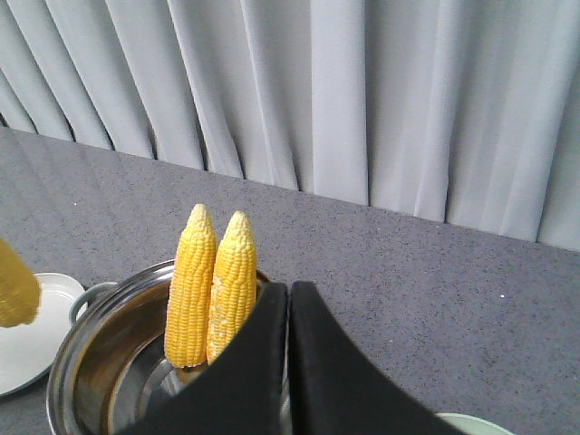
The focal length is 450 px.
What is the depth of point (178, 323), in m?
0.48
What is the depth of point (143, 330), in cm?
52.3
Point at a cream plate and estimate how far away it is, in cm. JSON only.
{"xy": [29, 346], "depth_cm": 61.3}
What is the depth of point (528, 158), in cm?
58.3
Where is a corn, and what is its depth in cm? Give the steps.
Location: (188, 305)
Endpoints: (183, 366), (198, 204)
Size in pixels = sqrt((198 - 183)^2 + (366 - 204)^2) = 163 px
True size ≈ 17.8 cm
Distance = focal length * true size / size in pixels = 450 * 17.8 / 163 = 49.1 cm
